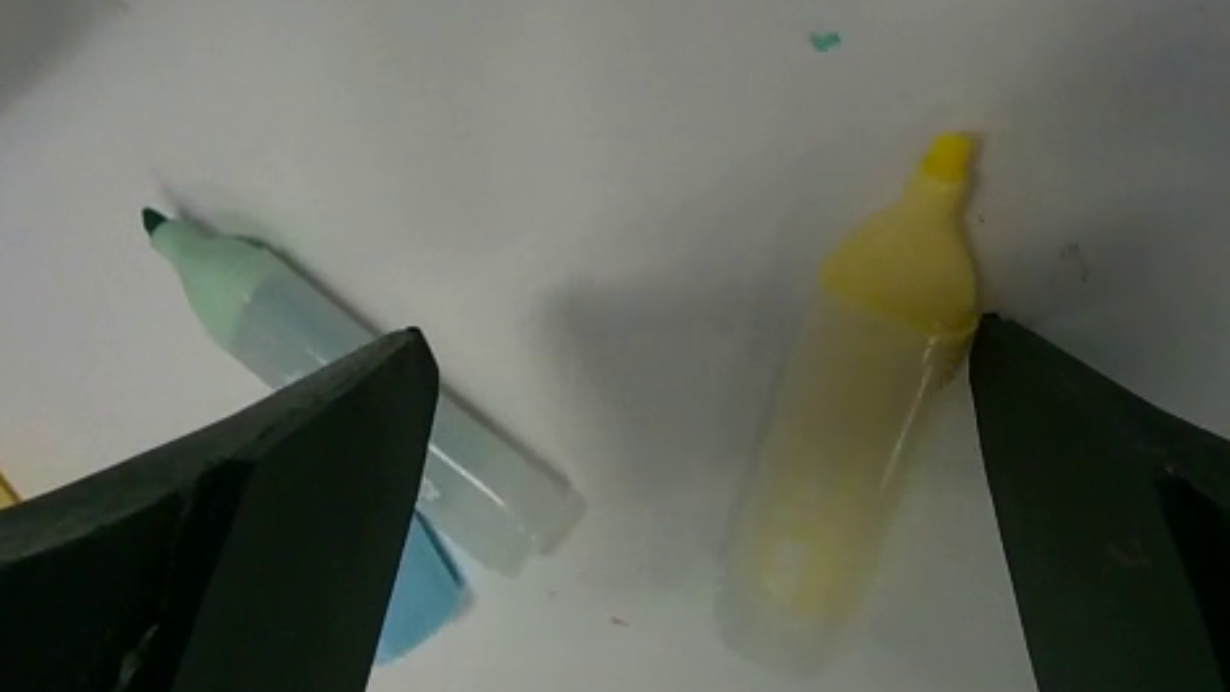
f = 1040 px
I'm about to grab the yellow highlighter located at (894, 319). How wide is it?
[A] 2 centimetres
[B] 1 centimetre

A

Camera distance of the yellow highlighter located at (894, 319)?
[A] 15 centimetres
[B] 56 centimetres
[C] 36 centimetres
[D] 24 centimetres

A

